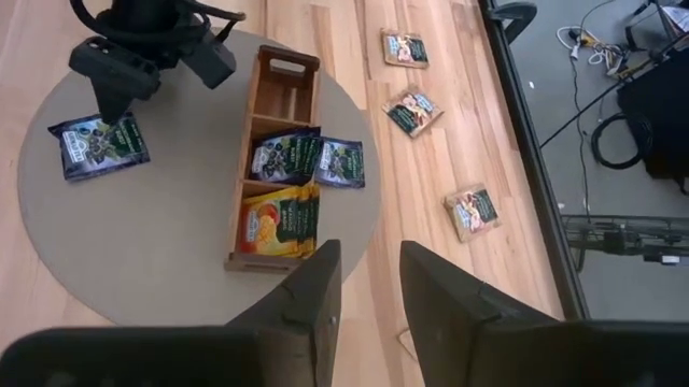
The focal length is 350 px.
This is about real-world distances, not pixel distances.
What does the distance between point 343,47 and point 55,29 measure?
1.141 ft

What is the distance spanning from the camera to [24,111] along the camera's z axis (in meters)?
0.35

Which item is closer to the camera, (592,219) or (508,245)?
(508,245)

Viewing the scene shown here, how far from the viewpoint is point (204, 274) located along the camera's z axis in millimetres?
349

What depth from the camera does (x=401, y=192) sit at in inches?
17.87

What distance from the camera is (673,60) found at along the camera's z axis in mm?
1767

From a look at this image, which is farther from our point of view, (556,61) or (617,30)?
(617,30)

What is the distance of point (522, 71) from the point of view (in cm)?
196.2

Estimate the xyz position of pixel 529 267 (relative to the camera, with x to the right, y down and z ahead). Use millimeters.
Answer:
(257, 97, 475)

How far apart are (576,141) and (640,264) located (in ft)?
2.26

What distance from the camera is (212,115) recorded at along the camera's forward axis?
41.1cm

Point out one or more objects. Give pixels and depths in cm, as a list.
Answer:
- wooden tray (250,122): 36.7 cm

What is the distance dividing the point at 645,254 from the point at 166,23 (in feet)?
4.87

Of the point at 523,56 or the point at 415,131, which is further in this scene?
the point at 523,56

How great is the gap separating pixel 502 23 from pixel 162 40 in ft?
1.88

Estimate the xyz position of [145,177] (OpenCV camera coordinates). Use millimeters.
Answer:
(-205, -19, 364)

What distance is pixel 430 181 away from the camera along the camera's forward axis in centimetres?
47.5

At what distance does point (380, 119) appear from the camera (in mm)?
485
